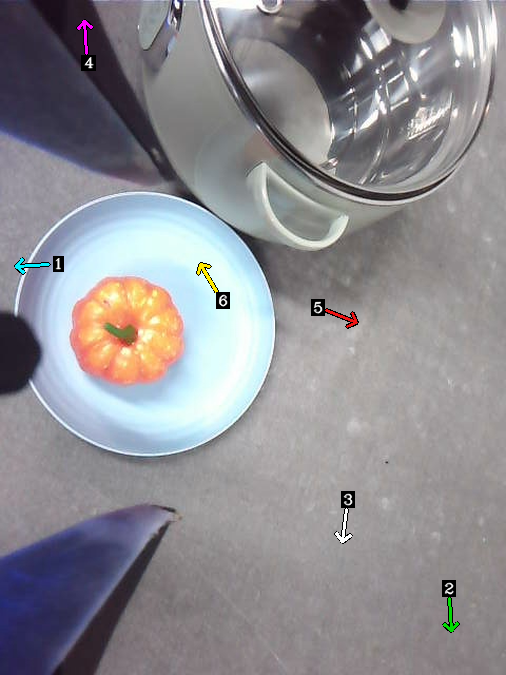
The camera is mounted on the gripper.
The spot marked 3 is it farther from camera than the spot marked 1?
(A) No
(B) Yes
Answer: (B)
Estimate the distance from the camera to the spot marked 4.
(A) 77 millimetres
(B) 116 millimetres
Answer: (A)
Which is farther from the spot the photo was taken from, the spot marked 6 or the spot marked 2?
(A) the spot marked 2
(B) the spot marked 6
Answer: (A)
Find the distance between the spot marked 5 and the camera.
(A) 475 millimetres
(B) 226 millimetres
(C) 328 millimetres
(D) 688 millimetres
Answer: (A)
